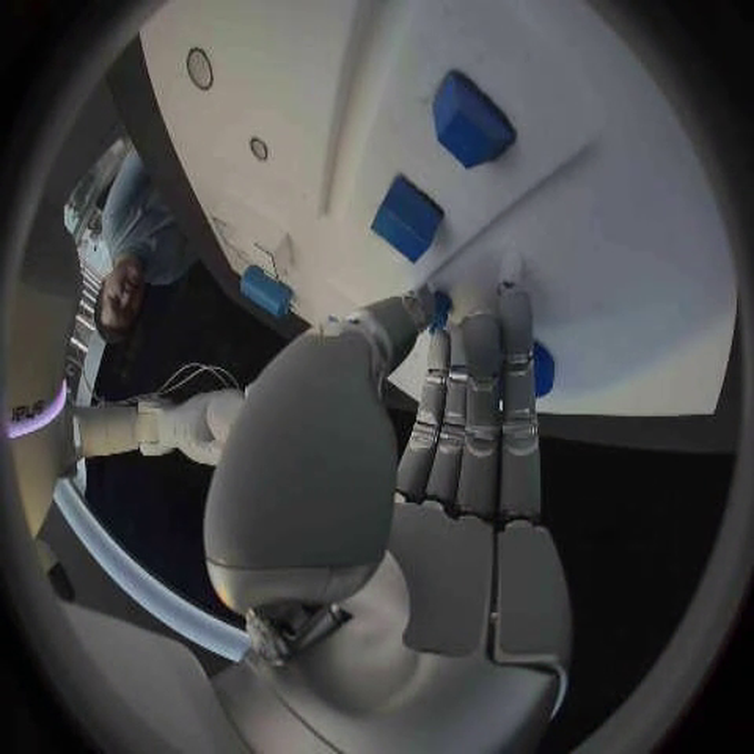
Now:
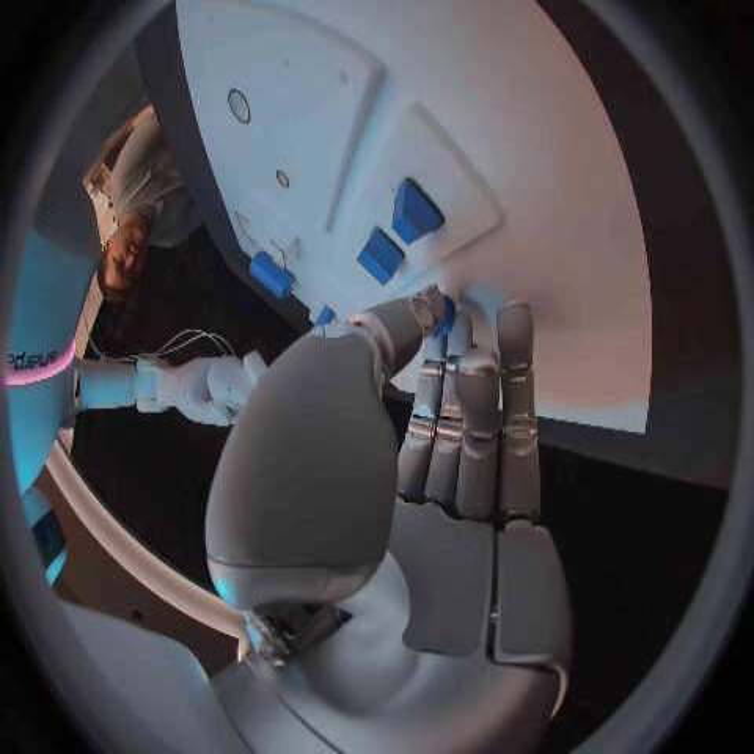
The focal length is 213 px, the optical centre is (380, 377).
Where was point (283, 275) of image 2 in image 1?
[278, 289]
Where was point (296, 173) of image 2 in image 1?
[275, 137]
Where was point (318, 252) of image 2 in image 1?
[314, 248]
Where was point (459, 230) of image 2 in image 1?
[535, 153]
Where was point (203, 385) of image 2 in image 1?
[204, 423]
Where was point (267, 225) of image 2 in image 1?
[250, 226]
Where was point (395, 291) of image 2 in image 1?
[424, 278]
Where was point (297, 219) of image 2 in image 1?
[284, 206]
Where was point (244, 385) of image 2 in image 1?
hidden
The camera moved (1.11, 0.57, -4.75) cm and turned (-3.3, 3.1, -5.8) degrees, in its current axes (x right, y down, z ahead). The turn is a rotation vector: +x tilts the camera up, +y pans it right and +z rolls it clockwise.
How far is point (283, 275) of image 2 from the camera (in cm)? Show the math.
Match in image 1: (278, 289)
Lens distortion: too large to triangulate
Estimated depth ≈ 25.6 cm
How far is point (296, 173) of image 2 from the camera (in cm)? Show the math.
Match in image 1: (275, 137)
Lens distortion: too large to triangulate
Estimated depth ≈ 10.5 cm
